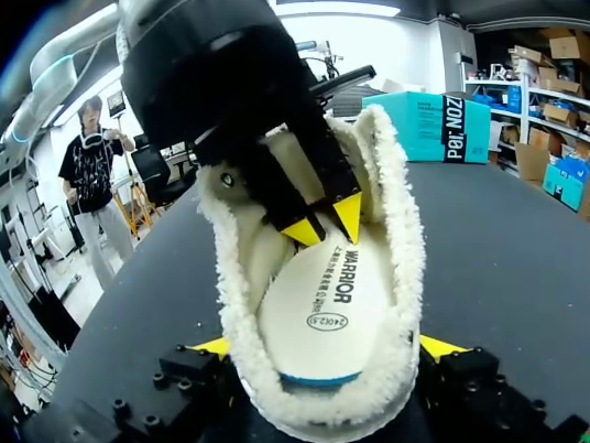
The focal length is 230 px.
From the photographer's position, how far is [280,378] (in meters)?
0.060

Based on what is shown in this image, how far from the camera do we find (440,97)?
0.338m

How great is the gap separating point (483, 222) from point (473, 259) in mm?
79

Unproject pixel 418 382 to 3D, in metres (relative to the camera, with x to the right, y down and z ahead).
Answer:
(0.050, 0.066, 0.068)

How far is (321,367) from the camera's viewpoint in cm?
6.1

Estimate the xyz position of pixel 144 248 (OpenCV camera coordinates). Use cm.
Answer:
(-19.6, 2.8, 25.3)

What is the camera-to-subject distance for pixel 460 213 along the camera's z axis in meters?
0.206

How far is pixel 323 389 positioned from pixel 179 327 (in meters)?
0.117

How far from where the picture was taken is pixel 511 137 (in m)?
1.731

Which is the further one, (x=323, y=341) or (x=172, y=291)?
(x=172, y=291)

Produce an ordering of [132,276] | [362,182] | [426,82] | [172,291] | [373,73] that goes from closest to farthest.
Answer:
[373,73] < [362,182] < [172,291] < [132,276] < [426,82]

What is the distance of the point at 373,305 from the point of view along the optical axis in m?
0.084

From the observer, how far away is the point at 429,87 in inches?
102.92

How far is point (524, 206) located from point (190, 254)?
1.384 ft

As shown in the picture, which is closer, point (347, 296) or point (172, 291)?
point (347, 296)

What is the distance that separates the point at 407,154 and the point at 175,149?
10.246ft

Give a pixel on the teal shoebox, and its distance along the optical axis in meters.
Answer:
(436, 129), 0.370 meters

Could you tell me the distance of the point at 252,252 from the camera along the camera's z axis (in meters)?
0.117
